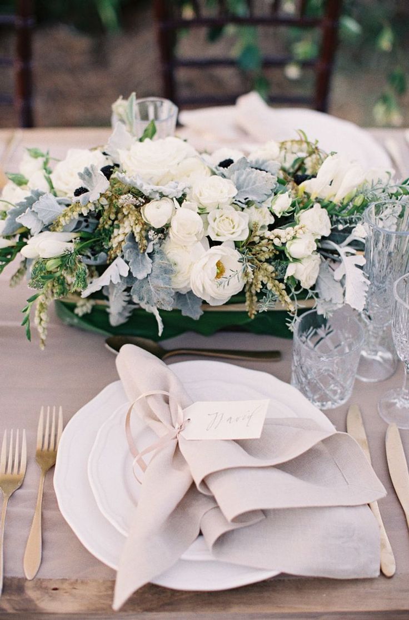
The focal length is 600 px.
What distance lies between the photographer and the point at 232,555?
2.15ft

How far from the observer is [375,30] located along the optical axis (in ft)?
11.4

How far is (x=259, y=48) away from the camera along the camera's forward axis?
360 cm

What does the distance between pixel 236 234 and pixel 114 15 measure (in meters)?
3.08

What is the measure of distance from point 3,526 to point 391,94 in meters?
3.38

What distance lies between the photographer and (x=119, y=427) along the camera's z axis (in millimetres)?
831

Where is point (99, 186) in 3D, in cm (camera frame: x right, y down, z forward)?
(-15, -17, 85)

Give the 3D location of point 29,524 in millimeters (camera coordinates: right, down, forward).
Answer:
(-216, 264, 738)

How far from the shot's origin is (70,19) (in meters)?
3.61

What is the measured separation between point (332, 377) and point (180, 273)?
28cm

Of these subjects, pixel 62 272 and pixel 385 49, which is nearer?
pixel 62 272

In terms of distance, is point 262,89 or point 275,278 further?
point 262,89

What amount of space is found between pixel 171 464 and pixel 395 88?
9.72ft

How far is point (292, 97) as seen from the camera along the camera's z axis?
1.98 meters

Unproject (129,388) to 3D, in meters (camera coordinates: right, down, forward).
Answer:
(-0.11, 0.11, 0.86)

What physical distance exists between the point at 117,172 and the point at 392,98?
286 centimetres

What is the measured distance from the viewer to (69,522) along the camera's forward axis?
27.8 inches

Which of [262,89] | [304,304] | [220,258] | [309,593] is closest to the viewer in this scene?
[309,593]

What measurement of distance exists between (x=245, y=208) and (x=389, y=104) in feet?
8.90

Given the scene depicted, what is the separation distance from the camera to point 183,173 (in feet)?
3.06

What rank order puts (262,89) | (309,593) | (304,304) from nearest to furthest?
(309,593) < (304,304) < (262,89)

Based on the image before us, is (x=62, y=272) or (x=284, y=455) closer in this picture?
(x=284, y=455)

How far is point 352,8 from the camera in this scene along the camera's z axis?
3.39m
